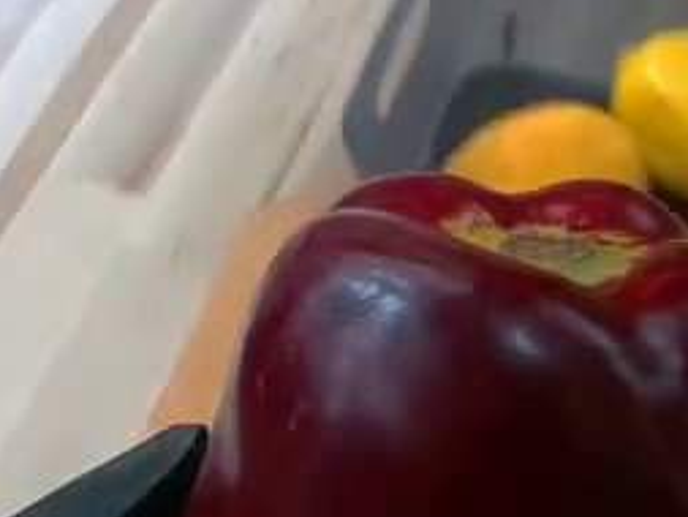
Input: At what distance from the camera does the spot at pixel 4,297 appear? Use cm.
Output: Its depth is about 32.3 cm.
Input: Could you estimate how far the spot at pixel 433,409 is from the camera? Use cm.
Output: Approximately 6.6 cm.
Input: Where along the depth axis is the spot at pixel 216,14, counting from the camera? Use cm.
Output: That's 39.1 cm.
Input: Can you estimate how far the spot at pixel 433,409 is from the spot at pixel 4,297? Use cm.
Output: approx 28.7 cm
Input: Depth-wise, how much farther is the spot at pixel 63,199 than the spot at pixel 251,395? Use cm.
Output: Around 26.7 cm deeper.
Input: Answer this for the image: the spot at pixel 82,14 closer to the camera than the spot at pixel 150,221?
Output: No
